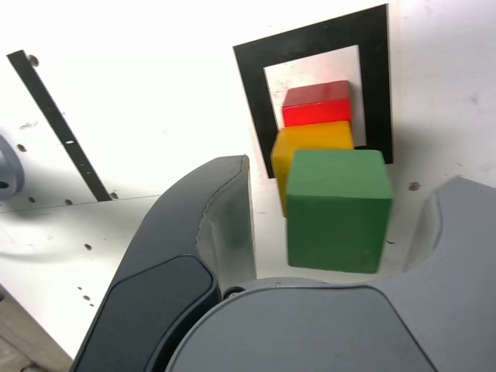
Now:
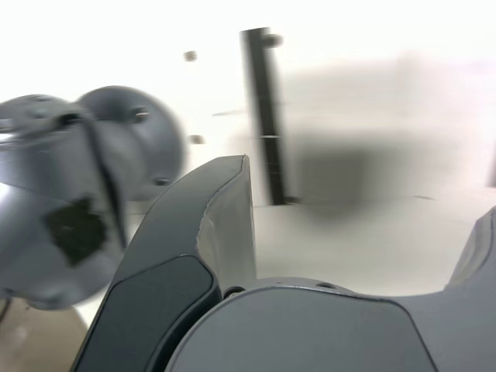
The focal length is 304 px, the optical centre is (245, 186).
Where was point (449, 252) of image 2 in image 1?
[265, 241]
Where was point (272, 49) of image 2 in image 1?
[37, 68]
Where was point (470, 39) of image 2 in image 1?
[179, 40]
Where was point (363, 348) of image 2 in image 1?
on the gripper
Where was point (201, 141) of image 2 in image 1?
[26, 149]
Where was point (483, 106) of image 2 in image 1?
[222, 100]
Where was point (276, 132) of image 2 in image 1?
[73, 138]
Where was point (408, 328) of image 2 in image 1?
on the gripper
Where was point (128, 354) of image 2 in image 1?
on the gripper
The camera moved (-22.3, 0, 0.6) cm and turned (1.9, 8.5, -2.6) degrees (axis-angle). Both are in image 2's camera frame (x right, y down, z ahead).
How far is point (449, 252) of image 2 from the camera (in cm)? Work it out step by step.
In image 1: (265, 241)
Lens distortion: small
Corrected for the turn = (265, 241) rotated by (-1.9, -8.5, 2.6) degrees = (217, 251)
Shift in x = 217 - 449 = -232 px
Pixels from centre = 217 - 245 = -28 px
Depth = (focal length * move right - pixels from centre * move ahead) / shift = (304 * (-22.3) - (-28) * 0.6) / (-232) = (-6779.2 - (-16.8)) / (-232) = -6762.4 / (-232) = 29.1 cm
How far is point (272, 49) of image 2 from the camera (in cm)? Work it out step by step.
In image 1: (37, 68)
Lens distortion: small
Corrected for the turn = (37, 68) rotated by (-1.9, -8.5, 2.6) degrees = (-27, 54)
Shift in x = -27 - 272 = -299 px
Pixels from centre = -27 - 245 = -272 px
Depth = (focal length * move right - pixels from centre * move ahead) / shift = (304 * (-22.3) - (-272) * 0.6) / (-299) = (-6779.2 - (-163.2)) / (-299) = -6616 / (-299) = 22.1 cm
